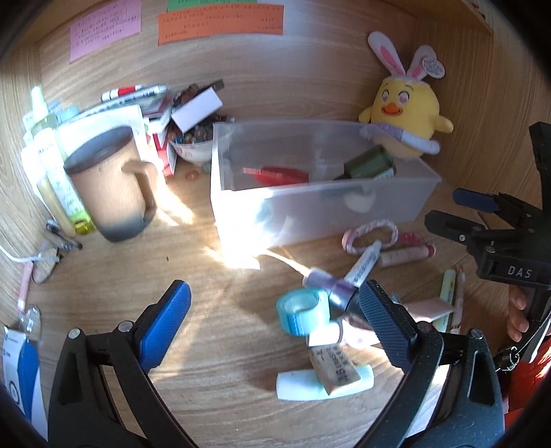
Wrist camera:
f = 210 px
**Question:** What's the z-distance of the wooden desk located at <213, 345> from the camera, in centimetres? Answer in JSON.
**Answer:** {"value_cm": 14.2}

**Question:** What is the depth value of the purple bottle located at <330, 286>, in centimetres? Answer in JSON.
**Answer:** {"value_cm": 15.6}

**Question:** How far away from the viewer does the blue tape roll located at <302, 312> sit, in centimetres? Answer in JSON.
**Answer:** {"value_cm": 13.4}

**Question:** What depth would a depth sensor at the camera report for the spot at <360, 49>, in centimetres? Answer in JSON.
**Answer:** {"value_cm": 29.6}

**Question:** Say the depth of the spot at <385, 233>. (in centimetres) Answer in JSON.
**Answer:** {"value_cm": 23.0}

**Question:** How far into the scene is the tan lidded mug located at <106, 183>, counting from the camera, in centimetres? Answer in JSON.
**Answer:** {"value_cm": 15.2}

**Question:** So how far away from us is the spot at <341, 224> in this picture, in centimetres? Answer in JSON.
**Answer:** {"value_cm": 21.1}

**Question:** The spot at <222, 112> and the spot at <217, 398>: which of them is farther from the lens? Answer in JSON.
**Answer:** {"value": "spot at <222, 112>"}

